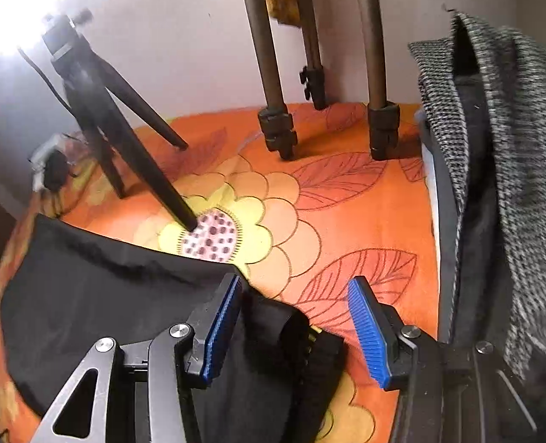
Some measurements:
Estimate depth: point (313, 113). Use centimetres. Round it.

26cm

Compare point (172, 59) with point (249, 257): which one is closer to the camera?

Point (249, 257)

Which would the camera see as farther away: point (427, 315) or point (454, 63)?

Point (427, 315)

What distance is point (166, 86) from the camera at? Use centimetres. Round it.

29cm

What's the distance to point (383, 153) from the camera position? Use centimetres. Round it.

20cm

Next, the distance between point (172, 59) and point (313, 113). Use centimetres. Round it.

18cm

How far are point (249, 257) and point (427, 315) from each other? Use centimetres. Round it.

13cm

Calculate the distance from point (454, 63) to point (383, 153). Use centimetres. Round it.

13cm

